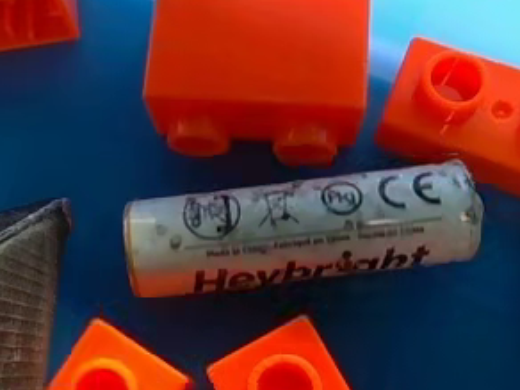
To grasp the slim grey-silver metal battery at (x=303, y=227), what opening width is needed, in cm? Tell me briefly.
Measured across, the slim grey-silver metal battery at (x=303, y=227) comes to 1.4 centimeters.

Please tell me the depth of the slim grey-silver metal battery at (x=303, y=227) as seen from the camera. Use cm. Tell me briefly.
The slim grey-silver metal battery at (x=303, y=227) has a depth from the camera of 10.0 centimeters.

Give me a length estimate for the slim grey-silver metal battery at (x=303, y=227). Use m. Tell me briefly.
The physical length of the slim grey-silver metal battery at (x=303, y=227) comes to roughly 0.052 meters.

